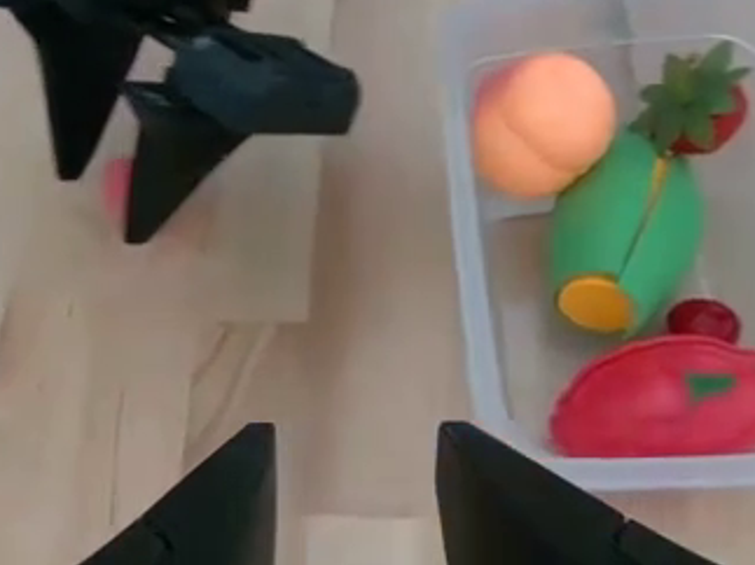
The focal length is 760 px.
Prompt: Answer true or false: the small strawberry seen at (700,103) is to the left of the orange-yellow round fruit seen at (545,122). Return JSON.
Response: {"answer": "false"}

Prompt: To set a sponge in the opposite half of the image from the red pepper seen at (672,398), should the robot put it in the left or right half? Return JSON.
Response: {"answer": "left"}

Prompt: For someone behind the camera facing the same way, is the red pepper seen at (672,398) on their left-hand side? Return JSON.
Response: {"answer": "no"}

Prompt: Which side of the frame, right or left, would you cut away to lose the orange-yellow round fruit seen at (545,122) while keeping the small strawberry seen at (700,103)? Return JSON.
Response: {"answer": "left"}

